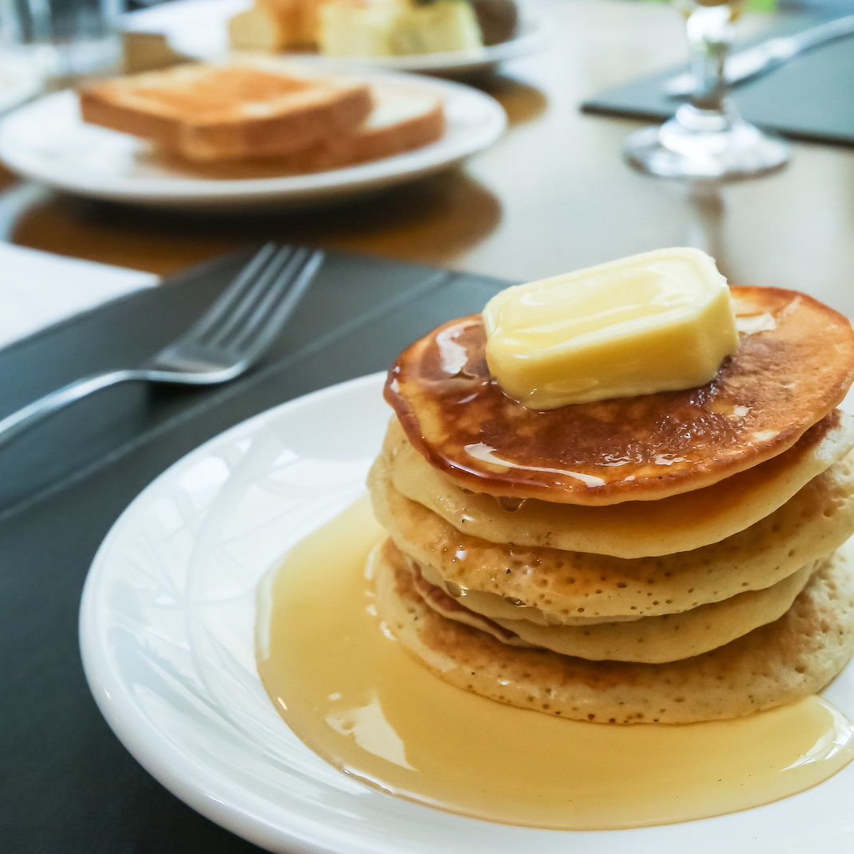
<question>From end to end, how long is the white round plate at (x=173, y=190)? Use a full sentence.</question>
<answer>From one end to the other, the white round plate at (x=173, y=190) is roughly 6.7 inches.</answer>
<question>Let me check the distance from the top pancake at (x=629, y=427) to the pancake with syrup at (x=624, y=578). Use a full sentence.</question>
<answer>The estimated distance from the pancake with syrup at (x=624, y=578) to the top pancake at (x=629, y=427) is 1.2 inches.</answer>
